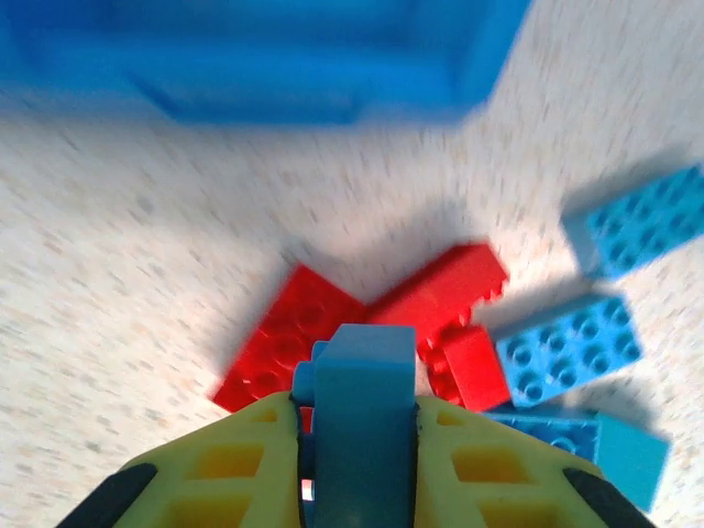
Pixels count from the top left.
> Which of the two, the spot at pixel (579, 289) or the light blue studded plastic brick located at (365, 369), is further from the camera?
It would be the spot at pixel (579, 289).
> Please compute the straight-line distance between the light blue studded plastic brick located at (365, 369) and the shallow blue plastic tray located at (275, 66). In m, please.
roughly 0.101 m
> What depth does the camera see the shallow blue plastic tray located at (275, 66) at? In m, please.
0.133 m or so.
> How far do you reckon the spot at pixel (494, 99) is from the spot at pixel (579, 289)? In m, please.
Straight line: 0.099 m.
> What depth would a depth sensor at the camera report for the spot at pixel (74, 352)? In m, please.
Roughly 0.179 m from the viewpoint.
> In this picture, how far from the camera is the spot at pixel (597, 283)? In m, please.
0.206 m from the camera.
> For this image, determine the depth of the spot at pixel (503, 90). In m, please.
Estimated at 0.200 m.
